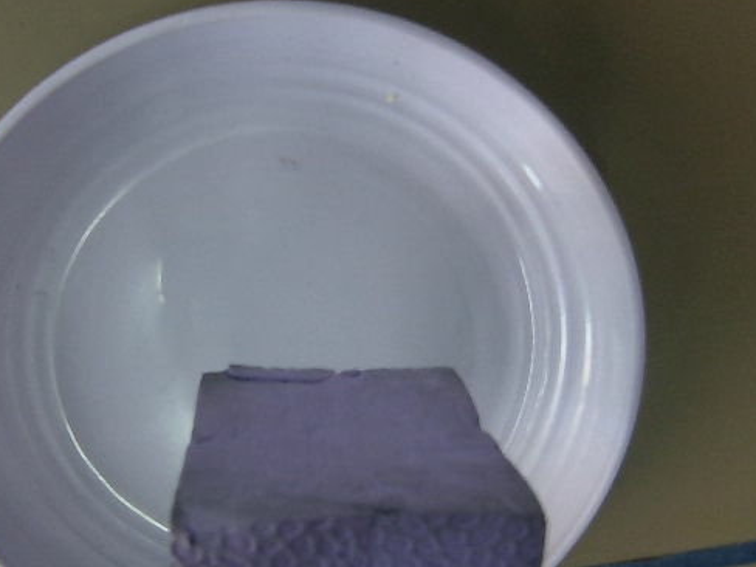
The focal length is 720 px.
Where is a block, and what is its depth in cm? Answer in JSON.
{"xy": [358, 522], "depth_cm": 11.1}
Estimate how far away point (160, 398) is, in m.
0.219
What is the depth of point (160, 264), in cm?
20.7
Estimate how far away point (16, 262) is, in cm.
19.8
